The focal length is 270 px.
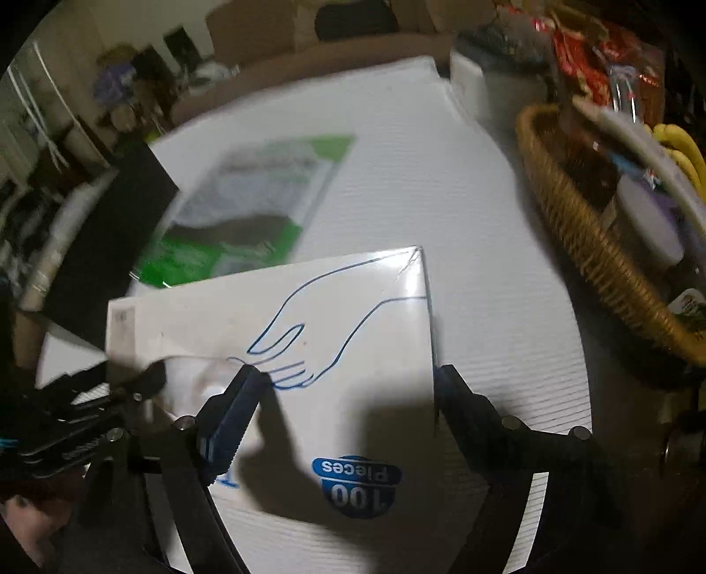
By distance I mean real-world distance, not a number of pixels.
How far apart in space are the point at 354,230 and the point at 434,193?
9.2 cm

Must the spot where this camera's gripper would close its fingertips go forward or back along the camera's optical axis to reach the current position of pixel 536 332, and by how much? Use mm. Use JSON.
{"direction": "forward", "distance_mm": 37}

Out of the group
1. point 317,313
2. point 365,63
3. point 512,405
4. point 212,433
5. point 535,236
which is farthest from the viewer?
point 365,63

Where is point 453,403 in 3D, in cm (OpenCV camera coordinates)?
(3.9, 4.0, 8.8)

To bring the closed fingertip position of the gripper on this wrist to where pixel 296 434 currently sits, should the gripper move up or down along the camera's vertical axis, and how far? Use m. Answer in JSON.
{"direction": "down", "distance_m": 0.028}

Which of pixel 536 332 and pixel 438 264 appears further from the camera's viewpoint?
pixel 438 264

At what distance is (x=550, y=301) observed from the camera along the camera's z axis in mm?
173

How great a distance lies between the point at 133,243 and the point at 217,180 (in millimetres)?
149

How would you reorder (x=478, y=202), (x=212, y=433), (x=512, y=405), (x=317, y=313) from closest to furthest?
(x=212, y=433), (x=317, y=313), (x=512, y=405), (x=478, y=202)

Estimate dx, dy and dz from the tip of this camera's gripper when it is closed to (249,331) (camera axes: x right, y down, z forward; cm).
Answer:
(-5.1, -1.7, 0.3)

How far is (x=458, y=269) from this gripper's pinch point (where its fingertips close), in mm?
130

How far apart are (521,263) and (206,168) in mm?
471

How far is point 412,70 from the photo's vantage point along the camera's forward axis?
0.394 m

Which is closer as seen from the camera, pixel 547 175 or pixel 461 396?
pixel 461 396

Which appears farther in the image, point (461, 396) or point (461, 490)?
point (461, 490)

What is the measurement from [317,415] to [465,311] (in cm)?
13.3

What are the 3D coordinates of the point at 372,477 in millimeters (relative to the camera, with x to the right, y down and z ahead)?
(12, 81, 100)

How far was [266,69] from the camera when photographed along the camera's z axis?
0.842m

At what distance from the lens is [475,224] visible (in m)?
0.222

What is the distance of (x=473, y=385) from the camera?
162 millimetres

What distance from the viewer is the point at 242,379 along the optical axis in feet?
0.326

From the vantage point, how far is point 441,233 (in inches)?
8.85

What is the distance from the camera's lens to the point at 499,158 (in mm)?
260

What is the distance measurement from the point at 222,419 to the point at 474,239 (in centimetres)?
22.4

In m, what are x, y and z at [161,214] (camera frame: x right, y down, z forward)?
(-0.282, -0.121, 0.333)

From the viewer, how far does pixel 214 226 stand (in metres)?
0.284

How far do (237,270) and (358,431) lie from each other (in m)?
0.198
